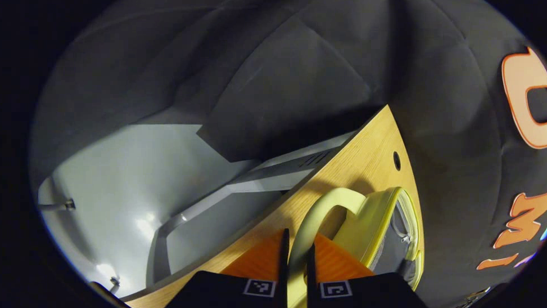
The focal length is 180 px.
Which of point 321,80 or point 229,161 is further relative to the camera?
point 229,161

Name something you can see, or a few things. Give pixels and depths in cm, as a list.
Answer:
- table (366,159): 27.1 cm

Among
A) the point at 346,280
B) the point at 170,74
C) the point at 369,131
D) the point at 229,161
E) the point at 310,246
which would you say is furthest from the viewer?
the point at 229,161

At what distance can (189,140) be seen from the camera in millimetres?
871

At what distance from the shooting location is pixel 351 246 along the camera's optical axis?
0.14 meters

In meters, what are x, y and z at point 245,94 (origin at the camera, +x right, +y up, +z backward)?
(-0.105, 0.243, -0.622)

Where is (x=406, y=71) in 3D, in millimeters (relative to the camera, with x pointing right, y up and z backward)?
(362, 272, -354)

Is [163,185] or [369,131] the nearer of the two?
[369,131]

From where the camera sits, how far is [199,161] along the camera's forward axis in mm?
881

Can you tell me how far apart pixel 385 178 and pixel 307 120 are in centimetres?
37.8

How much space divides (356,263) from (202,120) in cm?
90.8

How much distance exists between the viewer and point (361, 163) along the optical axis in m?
0.26

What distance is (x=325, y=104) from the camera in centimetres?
54.1

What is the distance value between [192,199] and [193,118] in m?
0.45

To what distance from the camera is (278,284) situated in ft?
0.23

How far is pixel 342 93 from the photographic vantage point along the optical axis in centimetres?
49.4

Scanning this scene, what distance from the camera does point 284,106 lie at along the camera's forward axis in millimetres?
604

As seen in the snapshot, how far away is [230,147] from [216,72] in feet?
1.51
